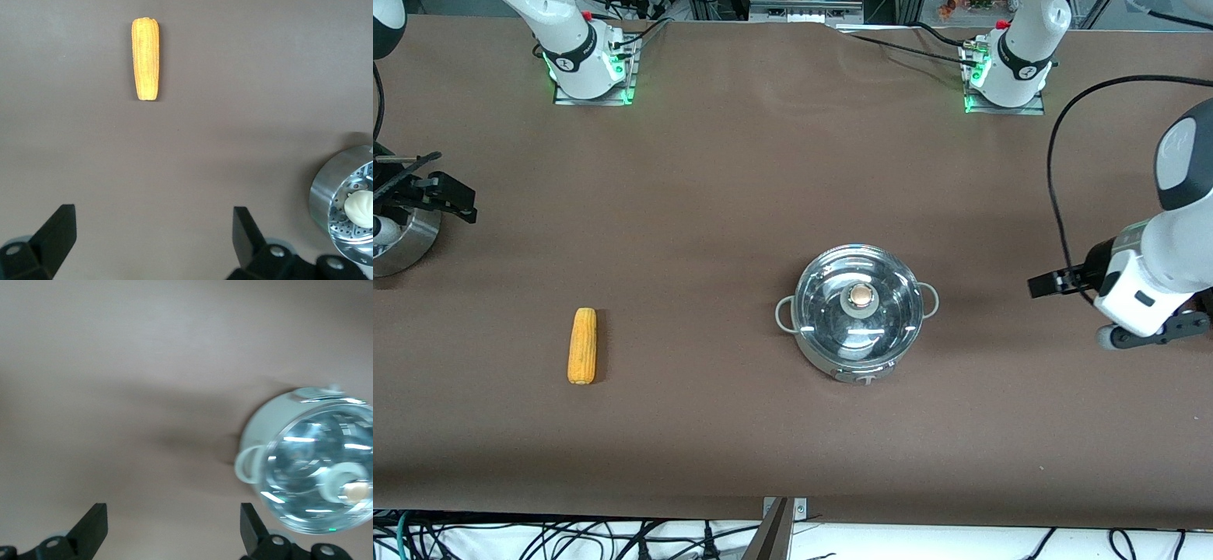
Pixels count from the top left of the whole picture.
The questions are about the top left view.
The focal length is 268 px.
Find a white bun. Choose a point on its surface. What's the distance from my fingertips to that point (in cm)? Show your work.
Where the fingertips would meet: pixel (156, 212), depth ≈ 16.4 cm
White bun: pixel (365, 208), depth ≈ 55.4 cm
Ahead = object depth − fingertip depth = 55.4 − 16.4 = 39.0 cm
Right of the fingertips ≈ 41.1 cm
Down from the fingertips ≈ 13.5 cm
Straight-line distance = √(ahead² + right² + down²) = √(39.0² + 41.1² + 13.5²) = 58.2 cm
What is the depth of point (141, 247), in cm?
61.6
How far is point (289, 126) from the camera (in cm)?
56.8
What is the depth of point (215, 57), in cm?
54.2
